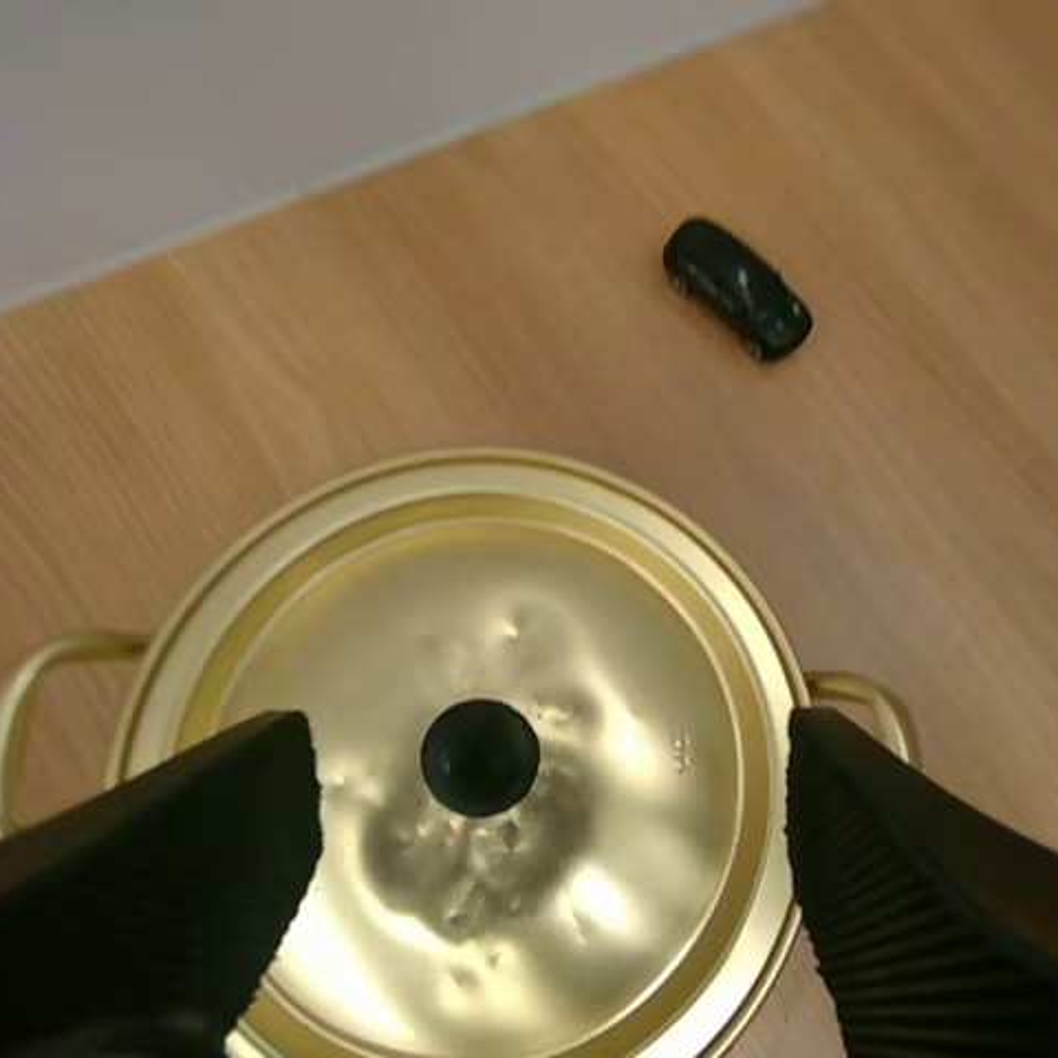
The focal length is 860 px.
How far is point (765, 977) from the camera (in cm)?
20.3
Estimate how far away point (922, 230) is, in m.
0.383
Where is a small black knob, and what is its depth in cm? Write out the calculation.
Pixel: (477, 757)
Edge pixels: (422, 759), (538, 759)
Size in the image = 538 − 422 = 116 px
Actual size ≈ 2.6 cm
Depth = focal length × actual size ÷ size in the image = 860 × 2.6 ÷ 116 = 19.3 cm
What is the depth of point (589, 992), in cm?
19.9
